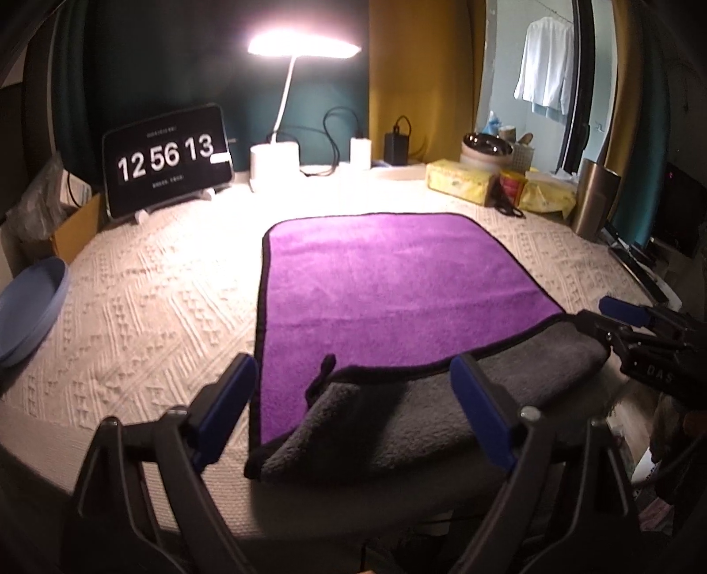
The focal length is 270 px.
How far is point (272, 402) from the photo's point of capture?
0.511 ft

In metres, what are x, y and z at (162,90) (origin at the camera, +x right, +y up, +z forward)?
(-0.371, 0.381, 0.325)

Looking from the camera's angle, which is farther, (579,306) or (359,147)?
(359,147)

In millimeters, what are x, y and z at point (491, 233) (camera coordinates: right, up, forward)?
(207, 75, 357)

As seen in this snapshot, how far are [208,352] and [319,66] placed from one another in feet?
1.70

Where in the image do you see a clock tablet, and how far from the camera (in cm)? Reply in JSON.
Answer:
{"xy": [168, 159], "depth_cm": 36.6}

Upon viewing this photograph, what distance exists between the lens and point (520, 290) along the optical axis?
0.25 metres

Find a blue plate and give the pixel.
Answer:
(31, 305)

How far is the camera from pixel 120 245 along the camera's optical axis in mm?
293

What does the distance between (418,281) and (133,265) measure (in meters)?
0.34

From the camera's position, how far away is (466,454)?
127 millimetres

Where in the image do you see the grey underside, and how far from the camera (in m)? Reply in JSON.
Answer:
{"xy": [420, 411], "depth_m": 0.142}

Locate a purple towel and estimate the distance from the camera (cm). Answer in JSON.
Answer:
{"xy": [380, 283], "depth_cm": 25.3}

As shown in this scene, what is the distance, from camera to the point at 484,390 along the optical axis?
0.263ft

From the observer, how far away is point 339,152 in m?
0.52

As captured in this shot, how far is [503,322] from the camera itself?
21.6 centimetres

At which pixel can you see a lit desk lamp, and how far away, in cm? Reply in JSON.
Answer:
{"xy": [274, 168], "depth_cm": 45.2}

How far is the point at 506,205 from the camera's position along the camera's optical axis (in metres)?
0.45

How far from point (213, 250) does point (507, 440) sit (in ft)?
1.06

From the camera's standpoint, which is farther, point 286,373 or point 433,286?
point 433,286

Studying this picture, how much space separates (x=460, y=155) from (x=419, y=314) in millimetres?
465

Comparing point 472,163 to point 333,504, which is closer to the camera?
point 333,504
